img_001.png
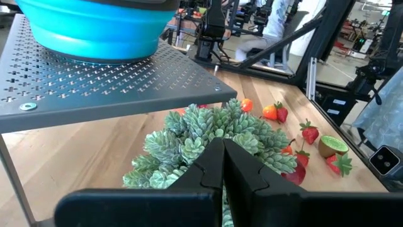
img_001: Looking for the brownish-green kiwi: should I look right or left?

Right.

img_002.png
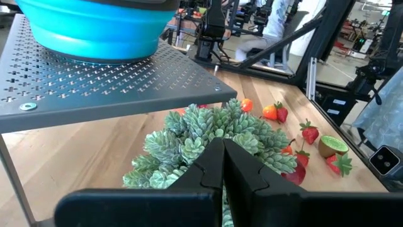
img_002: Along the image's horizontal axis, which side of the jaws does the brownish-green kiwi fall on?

Right.

